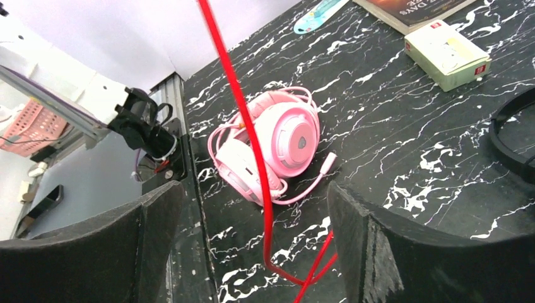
In which direction, left or right, would the black headphones need to slide to be horizontally centred in this wrist-camera image?
Answer: left
Look at the pale green box at (453, 61): is the ear cup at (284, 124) to its left or its right in the photo?
Answer: left
If the gripper moves 40 centimetres straight forward, do its fingertips undershoot the position level with the pale green box at (453, 61)? Return a boolean.
Answer: false
